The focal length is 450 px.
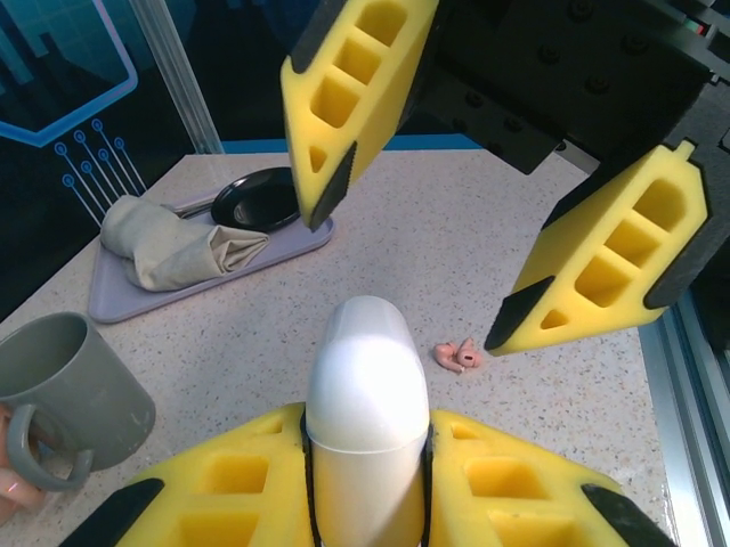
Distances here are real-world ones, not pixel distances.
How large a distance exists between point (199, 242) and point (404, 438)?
18.85 inches

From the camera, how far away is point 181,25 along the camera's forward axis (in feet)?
2.409

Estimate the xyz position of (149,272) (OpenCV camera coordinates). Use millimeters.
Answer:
(-252, 0, 519)

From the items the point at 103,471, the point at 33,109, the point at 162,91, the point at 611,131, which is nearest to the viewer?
the point at 611,131

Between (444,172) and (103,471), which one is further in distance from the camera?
(444,172)

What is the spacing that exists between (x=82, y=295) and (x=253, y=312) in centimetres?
24.8

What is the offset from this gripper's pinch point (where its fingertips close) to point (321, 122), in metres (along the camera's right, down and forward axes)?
(-0.012, -0.071, 0.016)

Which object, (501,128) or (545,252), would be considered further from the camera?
(501,128)

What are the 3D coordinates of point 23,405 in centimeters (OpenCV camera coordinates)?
(-23.2, 9.0, 29.8)

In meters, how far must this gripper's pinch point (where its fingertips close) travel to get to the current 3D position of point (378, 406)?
0.027

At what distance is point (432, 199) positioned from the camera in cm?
58.4

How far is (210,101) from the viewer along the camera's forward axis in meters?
0.823

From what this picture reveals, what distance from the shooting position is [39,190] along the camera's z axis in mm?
583

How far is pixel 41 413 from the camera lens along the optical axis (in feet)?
1.006

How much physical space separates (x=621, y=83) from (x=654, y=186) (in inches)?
1.33

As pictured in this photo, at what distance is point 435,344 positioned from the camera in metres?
0.408

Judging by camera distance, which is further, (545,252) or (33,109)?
(33,109)

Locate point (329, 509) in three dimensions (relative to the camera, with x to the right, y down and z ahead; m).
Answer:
(-0.006, 0.040, 0.075)

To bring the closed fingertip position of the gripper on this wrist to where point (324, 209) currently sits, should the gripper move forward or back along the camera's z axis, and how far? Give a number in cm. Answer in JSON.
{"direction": "forward", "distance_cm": 2.4}

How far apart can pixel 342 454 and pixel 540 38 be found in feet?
0.392

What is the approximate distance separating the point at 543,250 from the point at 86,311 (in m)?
0.561

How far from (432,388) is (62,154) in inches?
23.34

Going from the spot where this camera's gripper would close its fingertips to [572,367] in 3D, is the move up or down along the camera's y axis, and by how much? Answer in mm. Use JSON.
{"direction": "down", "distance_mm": 45}

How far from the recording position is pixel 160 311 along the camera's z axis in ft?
1.669

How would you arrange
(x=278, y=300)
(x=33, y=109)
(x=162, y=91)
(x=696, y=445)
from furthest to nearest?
(x=162, y=91), (x=33, y=109), (x=278, y=300), (x=696, y=445)

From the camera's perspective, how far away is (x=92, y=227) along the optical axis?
0.660 metres

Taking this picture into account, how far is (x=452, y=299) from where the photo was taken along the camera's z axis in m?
0.448
